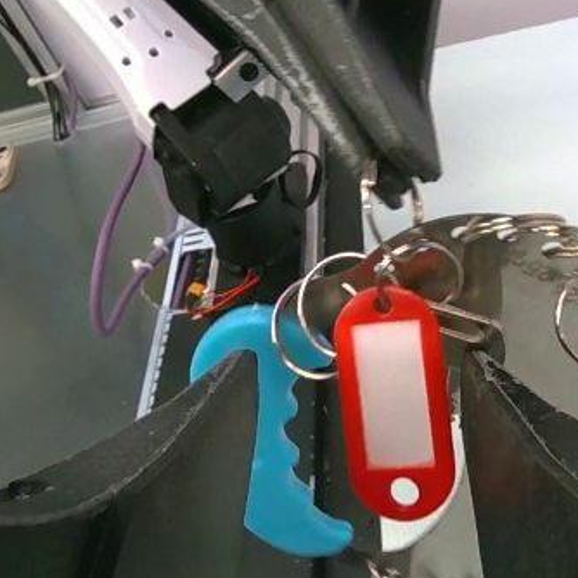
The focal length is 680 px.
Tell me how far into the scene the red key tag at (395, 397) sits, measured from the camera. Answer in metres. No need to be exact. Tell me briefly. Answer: Approximately 0.14 meters.
